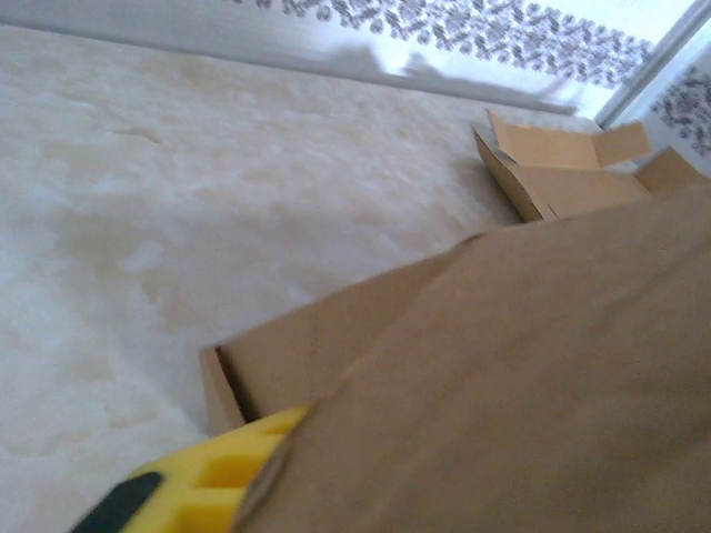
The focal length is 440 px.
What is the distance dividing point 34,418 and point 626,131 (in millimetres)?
606

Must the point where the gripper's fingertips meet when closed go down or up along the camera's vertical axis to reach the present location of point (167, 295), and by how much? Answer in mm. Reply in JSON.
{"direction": "up", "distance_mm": 21}

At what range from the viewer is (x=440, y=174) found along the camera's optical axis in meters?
0.389

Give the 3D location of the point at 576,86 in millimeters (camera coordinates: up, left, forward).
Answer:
(254, -314, 597)

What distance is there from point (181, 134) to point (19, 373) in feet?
0.615

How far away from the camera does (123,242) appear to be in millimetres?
238

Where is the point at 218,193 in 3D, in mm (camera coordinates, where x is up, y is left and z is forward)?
(50, 84, 284)

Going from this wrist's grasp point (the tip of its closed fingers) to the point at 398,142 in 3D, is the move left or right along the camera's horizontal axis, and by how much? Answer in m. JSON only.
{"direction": "right", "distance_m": 0.045}

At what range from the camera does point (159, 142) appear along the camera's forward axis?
0.294 meters

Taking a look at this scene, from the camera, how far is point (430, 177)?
1.254 feet

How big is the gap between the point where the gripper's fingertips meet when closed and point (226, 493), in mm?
39

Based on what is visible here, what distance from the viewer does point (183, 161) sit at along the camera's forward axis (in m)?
0.292

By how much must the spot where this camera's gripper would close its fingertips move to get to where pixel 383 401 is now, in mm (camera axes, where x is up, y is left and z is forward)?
(8, -6, -7)

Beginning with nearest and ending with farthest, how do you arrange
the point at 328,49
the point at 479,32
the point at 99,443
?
the point at 99,443 < the point at 328,49 < the point at 479,32

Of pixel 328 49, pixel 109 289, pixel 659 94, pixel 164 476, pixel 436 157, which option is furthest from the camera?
pixel 659 94

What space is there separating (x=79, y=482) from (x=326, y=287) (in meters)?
0.153

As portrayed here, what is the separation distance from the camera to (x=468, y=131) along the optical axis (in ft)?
1.511

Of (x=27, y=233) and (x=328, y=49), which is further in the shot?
(x=328, y=49)

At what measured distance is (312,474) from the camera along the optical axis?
74 millimetres

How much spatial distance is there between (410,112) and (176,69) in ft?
0.729

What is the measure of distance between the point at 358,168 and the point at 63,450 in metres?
0.267

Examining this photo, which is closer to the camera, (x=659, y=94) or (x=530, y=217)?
(x=530, y=217)

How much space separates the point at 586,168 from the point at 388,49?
0.264 m

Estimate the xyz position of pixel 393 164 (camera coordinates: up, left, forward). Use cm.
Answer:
(9.0, -3.9, 37.4)

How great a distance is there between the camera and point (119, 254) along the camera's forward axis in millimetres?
233

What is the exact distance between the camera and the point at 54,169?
25.2 centimetres

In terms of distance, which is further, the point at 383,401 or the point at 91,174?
the point at 91,174
